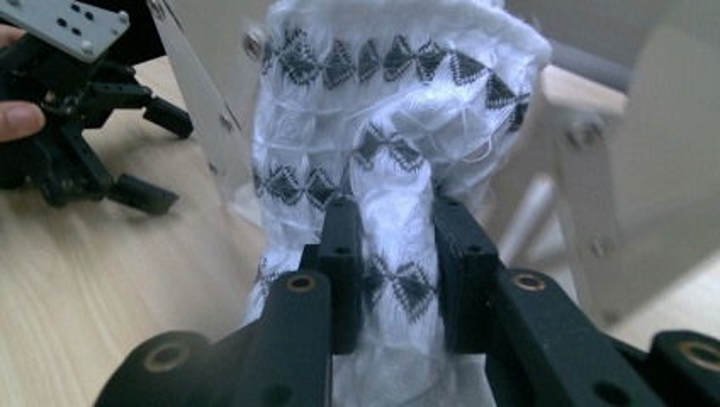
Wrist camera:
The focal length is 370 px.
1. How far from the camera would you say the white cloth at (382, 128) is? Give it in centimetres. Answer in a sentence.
The white cloth at (382, 128) sits 9 centimeters from the camera.
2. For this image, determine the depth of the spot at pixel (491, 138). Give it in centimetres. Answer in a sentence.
The distance from the camera to the spot at pixel (491, 138) comes out to 9 centimeters.
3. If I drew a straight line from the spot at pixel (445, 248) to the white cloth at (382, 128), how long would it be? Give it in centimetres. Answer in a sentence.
Measured in 3D, the distance from the spot at pixel (445, 248) to the white cloth at (382, 128) is 3 centimeters.
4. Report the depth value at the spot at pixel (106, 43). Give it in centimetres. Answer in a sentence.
Looking through the camera, the spot at pixel (106, 43) is about 23 centimeters away.
